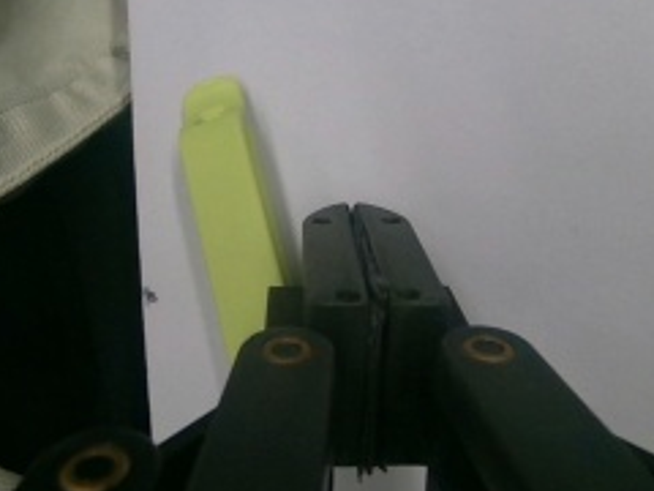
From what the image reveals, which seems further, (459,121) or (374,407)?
(459,121)

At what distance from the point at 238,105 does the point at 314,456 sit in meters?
0.084

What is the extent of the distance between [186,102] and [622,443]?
4.03 inches

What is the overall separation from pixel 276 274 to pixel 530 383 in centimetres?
4.4

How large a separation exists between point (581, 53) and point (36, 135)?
146mm

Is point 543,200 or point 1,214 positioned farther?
point 1,214

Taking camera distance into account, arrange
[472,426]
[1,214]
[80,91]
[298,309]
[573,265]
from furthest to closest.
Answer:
[80,91] > [1,214] > [573,265] > [298,309] > [472,426]

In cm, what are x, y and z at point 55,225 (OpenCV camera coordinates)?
(-7.9, -0.6, 16.9)

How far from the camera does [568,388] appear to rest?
6.3 centimetres

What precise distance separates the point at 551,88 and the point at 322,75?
0.151 feet

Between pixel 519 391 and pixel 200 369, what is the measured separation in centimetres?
6.8

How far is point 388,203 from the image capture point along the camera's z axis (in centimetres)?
11.6

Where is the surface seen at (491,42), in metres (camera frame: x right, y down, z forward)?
(0.034, -0.042, 0.121)

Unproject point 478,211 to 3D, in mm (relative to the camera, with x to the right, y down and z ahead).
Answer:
(29, -7, 114)

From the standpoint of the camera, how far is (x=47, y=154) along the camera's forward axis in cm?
15.1

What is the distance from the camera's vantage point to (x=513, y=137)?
0.381 feet

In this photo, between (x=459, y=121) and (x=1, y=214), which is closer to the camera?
(x=459, y=121)

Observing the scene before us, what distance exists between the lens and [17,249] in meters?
0.157

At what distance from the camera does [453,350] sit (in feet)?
0.229

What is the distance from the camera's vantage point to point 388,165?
0.387ft

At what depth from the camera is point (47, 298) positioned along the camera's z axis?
0.161 meters

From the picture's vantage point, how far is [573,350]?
0.349 ft

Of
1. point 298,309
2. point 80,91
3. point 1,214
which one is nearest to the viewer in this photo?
point 298,309
